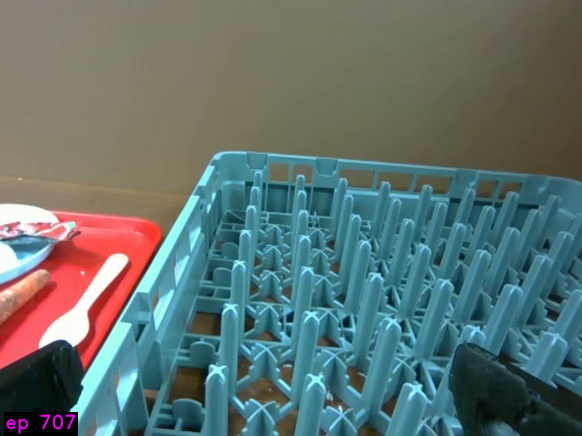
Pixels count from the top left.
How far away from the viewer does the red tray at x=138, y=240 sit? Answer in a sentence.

It's 48.4 cm away.

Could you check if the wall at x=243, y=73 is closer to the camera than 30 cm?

No.

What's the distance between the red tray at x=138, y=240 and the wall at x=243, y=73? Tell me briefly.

About 27.2 cm, straight-line.

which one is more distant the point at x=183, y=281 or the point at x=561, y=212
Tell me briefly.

The point at x=561, y=212, by depth.

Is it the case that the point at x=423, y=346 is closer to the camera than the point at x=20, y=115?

Yes.

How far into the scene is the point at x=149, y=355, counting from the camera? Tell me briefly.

27.0 cm from the camera.

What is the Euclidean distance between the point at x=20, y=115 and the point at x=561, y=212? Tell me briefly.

Looks like 79.9 cm.

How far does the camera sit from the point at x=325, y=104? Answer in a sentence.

That's 56.6 cm.

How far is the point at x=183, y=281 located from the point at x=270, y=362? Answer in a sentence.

They're about 10.0 cm apart.

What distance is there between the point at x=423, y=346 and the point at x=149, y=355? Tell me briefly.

roughly 22.1 cm

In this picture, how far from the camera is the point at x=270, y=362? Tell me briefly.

30.8 cm from the camera.

